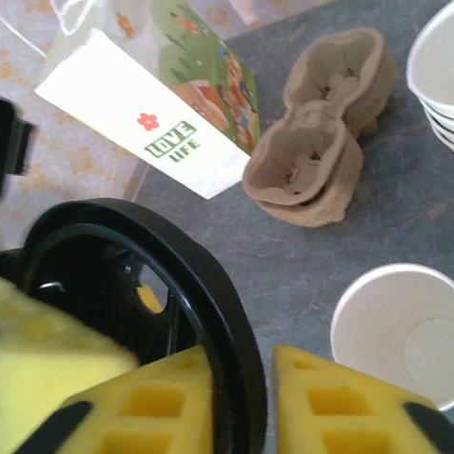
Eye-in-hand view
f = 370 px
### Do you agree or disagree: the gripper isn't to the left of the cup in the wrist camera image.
Disagree

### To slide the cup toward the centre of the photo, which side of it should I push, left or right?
Right

